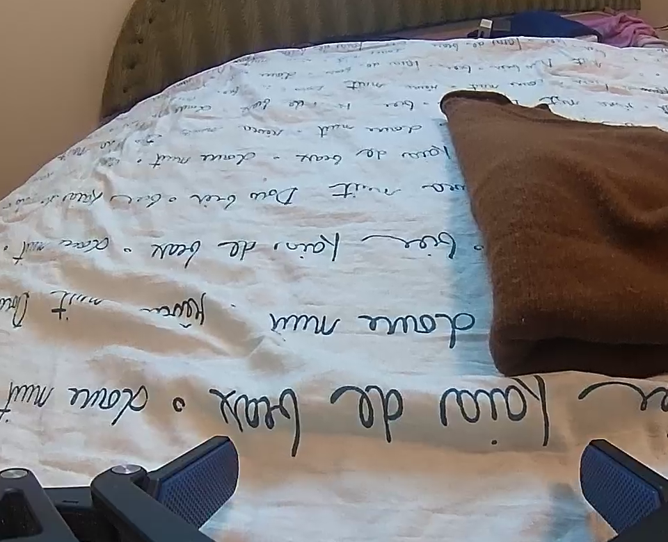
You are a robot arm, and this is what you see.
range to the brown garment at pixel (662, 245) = 7.3 in.
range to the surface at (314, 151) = 16.0 in.
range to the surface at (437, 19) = 51.4 in.
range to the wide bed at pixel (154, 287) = 10.1 in.
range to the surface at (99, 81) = 37.7 in.
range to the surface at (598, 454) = 4.4 in.
